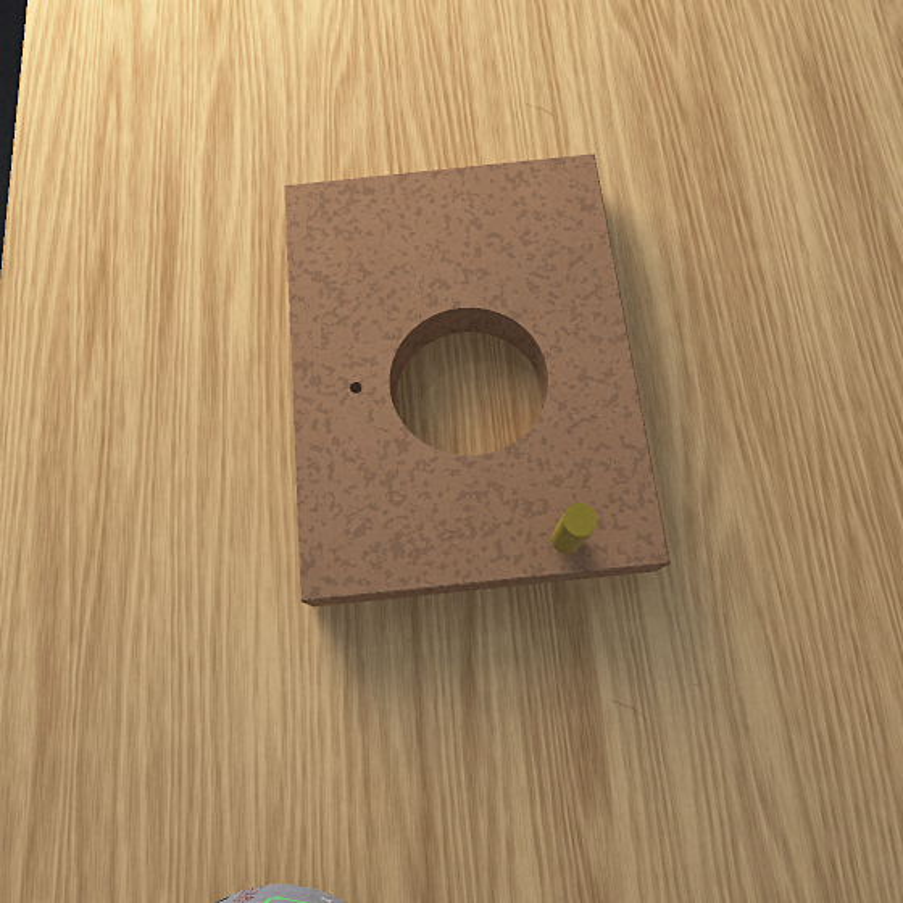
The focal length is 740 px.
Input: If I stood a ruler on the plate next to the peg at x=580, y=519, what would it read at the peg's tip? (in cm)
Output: 3.2
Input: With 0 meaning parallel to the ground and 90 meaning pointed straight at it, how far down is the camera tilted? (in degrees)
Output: 73
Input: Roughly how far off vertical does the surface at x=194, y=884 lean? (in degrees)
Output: 90
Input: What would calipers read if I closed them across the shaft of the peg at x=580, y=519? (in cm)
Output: 1.0
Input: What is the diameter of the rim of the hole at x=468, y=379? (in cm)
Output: 5.5
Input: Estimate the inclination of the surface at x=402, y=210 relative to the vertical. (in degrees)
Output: 90
